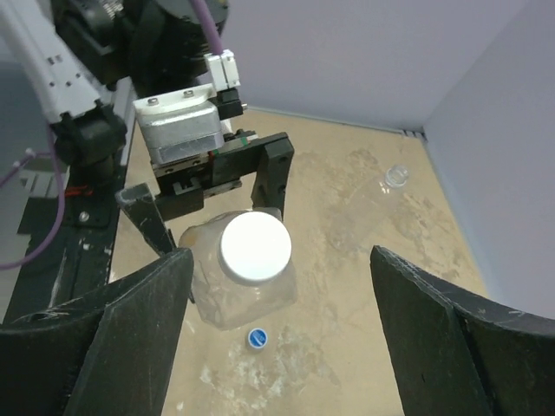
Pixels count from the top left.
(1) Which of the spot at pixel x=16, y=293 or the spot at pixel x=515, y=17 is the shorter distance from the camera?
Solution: Comparing the spot at pixel x=16, y=293 and the spot at pixel x=515, y=17, the smaller distance from the camera belongs to the spot at pixel x=16, y=293.
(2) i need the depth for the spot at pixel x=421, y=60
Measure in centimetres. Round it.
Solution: The estimated depth of the spot at pixel x=421, y=60 from the camera is 79 centimeters.
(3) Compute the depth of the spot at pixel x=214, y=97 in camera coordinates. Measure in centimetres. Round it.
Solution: In camera coordinates, the spot at pixel x=214, y=97 has a depth of 20 centimeters.
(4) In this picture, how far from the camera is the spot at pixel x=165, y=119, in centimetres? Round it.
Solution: From the viewpoint of this photo, the spot at pixel x=165, y=119 is 17 centimeters away.
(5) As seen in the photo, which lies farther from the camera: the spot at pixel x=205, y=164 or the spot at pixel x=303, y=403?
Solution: Of the spot at pixel x=205, y=164 and the spot at pixel x=303, y=403, the one sitting further away is the spot at pixel x=303, y=403.
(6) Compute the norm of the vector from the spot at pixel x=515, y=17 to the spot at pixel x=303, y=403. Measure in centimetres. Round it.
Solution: The segment joining the spot at pixel x=515, y=17 and the spot at pixel x=303, y=403 has a length of 86 centimeters.
